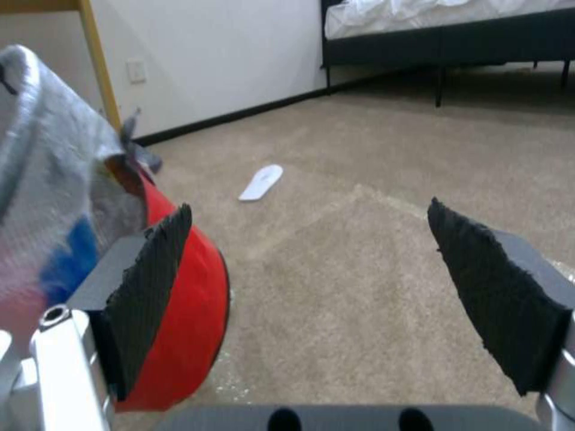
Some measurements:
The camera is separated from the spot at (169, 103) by 1850mm.
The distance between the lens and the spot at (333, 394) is 425mm.
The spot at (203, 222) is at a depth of 914mm.
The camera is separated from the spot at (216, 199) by 1044mm.
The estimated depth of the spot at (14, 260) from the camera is 171mm.
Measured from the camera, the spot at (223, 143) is 1636mm away.
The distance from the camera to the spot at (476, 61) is 1541mm.
